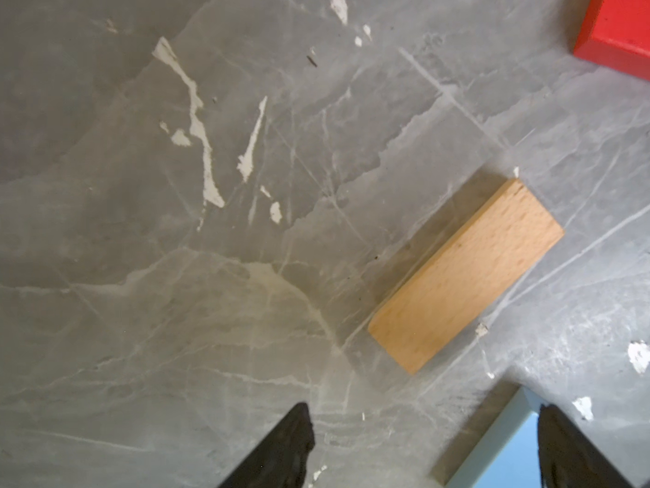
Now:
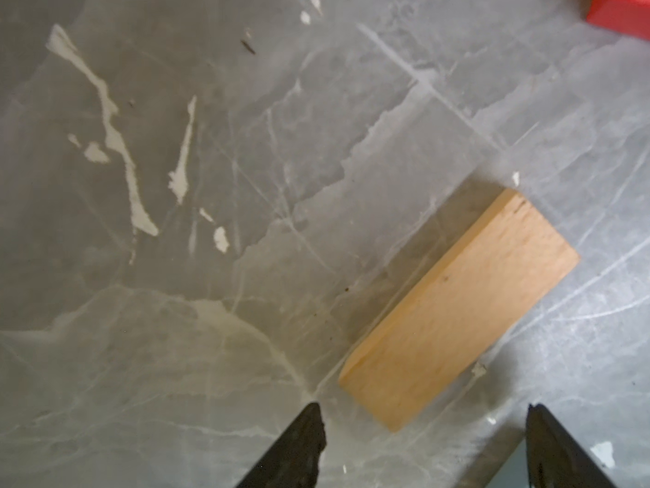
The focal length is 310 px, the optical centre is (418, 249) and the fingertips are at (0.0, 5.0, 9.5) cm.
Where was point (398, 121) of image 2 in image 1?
[425, 123]
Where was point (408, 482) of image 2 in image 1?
[417, 430]
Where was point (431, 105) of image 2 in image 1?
[452, 111]
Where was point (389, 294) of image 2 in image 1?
[410, 263]
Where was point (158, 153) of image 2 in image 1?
[232, 140]
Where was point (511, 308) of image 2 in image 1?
[510, 271]
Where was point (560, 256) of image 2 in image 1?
[549, 229]
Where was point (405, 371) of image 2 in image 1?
[423, 322]
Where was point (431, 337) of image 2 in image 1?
[446, 293]
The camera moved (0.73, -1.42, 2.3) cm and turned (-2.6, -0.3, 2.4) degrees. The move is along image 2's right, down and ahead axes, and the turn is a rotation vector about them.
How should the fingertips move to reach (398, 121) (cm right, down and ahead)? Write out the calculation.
Same point in image 1: (425, 123)
Lens distortion: small
Corrected for the turn = (425, 123) rotated by (2.6, 0.3, -2.4) degrees = (421, 106)
Shift in x = 421 - 398 = 23 px
Pixels from centre = 421 - 418 = 3 px
Depth = (focal length * move right - pixels from centre * move ahead) / shift = (310 * 0.73 - 3 * 2.3) / 23 = (226.3 - 6.9) / 23 = 219.4 / 23 = 9.5 cm
Right of the camera ~ -0.6 cm
Down from the camera ~ -3.7 cm
From the fingertips = (right, down, depth) - fingertips = (-0.6, -3.7, 9.5) - (0.0, 5.0, 9.5) = (-0.6, -8.7, 0.0) cm
Would the fingertips close on that exact spot? no
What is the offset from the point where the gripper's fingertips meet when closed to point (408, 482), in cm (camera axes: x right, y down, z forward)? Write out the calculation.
Same point in image 1: (417, 430)
Lens distortion: small
Corrected for the turn = (417, 430) rotated by (2.6, 0.3, -2.4) degrees = (426, 411)
Shift in y = 411 - 482 = -71 px
Pixels from centre = 411 - 249 = 162 px
Depth = (focal length * move down - pixels from centre * move ahead) / shift = (310 * (-1.42) - 162 * 2.3) / (-71) = (-440.2 - 372.6) / (-71) = -812.8 / (-71) = 11.4 cm
Right of the camera ~ -0.4 cm
Down from the camera ~ 8.0 cm
From the fingertips = (right, down, depth) - fingertips = (-0.4, 8.0, 11.4) - (0.0, 5.0, 9.5) = (-0.4, 3.0, 1.9) cm
Would the fingertips close on that exact spot? no
